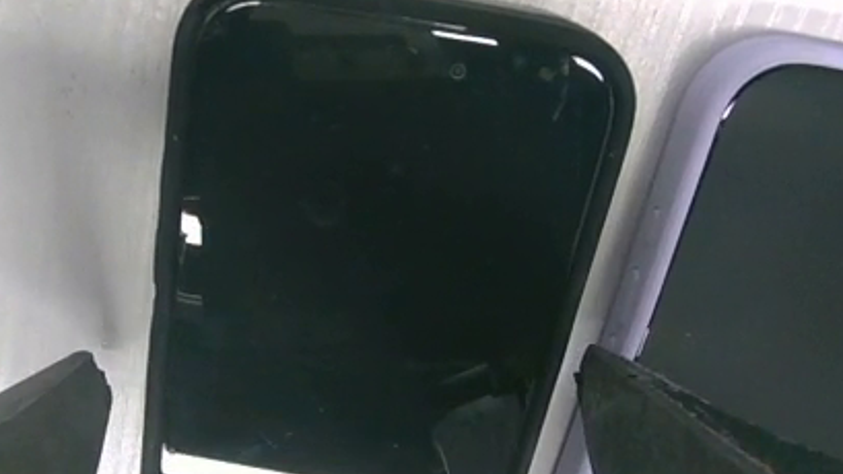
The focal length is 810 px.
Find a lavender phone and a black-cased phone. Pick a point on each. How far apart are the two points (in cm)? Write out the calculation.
Lavender phone: pixel (823, 303), depth ~ 14.7 cm
Black-cased phone: pixel (380, 324), depth ~ 15.0 cm
Difference across the image ~ 8.2 cm
Depth difference = 15.0 - 14.7 = 0.3 cm
Distance = sqrt(difference across the image**2 + depth difference**2) = sqrt(8.2**2 + 0.3**2) = 8.2 cm
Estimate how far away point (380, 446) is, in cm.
16.1
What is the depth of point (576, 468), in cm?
16.4
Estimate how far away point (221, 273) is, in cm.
14.5
